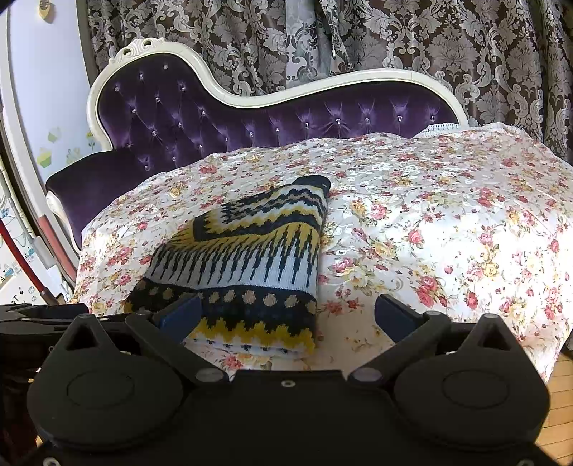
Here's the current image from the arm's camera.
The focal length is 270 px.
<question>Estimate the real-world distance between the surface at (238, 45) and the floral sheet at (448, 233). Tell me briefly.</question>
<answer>About 85.3 centimetres, straight-line.</answer>
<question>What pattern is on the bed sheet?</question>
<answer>Floral</answer>
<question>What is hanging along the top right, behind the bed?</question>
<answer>A dark patterned curtain</answer>
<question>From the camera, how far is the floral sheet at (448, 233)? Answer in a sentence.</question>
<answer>I'd say 32.3 centimetres.</answer>
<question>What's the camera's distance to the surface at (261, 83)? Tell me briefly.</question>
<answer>Looks like 83.2 centimetres.</answer>
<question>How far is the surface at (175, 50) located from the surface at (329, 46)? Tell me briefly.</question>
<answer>approx 55.4 centimetres</answer>
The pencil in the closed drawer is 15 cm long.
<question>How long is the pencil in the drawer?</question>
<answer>The pencil in the drawer is 15 cm long.</answer>
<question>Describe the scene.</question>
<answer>A black gripper is held in front of a bed in a room with dark patterned curtains and a wooden floor. A folded, multicoloured patterned textile lies on the bed, which has a curved purple tufted headboard with a cream frame.</answer>
